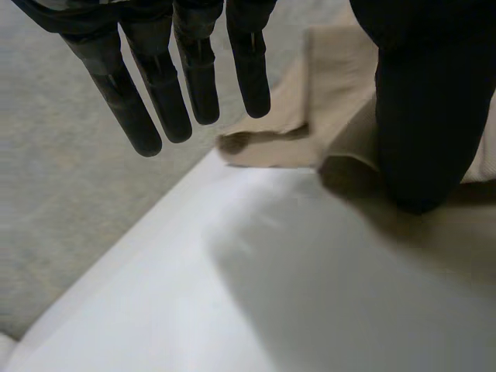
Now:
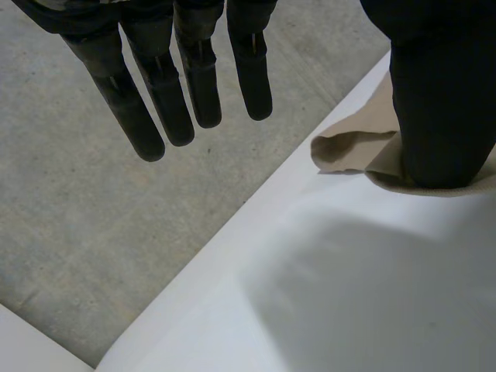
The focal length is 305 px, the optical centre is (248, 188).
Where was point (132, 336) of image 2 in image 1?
[56, 312]
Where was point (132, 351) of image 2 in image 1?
[53, 325]
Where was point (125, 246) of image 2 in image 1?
[51, 227]
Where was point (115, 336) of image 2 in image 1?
[41, 312]
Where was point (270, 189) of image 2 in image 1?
[193, 178]
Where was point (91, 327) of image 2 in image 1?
[16, 304]
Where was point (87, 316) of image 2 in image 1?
[11, 294]
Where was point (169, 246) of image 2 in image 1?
[96, 228]
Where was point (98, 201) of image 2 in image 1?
[21, 184]
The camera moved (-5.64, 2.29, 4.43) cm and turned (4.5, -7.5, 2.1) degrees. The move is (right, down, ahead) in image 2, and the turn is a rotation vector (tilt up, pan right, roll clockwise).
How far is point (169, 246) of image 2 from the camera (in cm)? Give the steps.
In image 1: (96, 228)
Lens distortion: small
Without the rotation = (96, 228) rotated by (-4.5, 7.5, -2.1) degrees = (143, 255)
Disparity in x = 143 - 169 = -26 px
Pixels from centre = 143 - 248 = -105 px
Depth = (focal length * move right - pixels from centre * move ahead) / disparity = (305 * (-5.64) - (-105) * 4.43) / (-26) = (-1720.2 - (-465.15)) / (-26) = -1255.05 / (-26) = 48.3 cm
